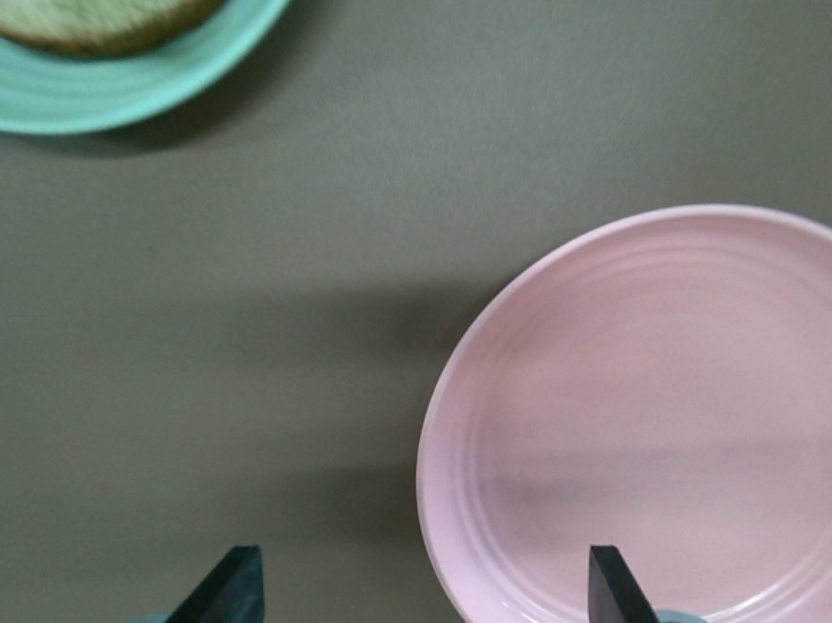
Relative to the gripper's current aim, how far over and up or down is the blue plate located at column 52, row 96? I need it in cm. left by 12.5 centimetres, up by 14.4 centimetres
depth of the blue plate located at column 52, row 96
I need it in cm. about 18.2 centimetres
How far am I from the round pale pink plate located at column 684, row 393, measured at the fingertips? I need it in cm. about 11.8 centimetres
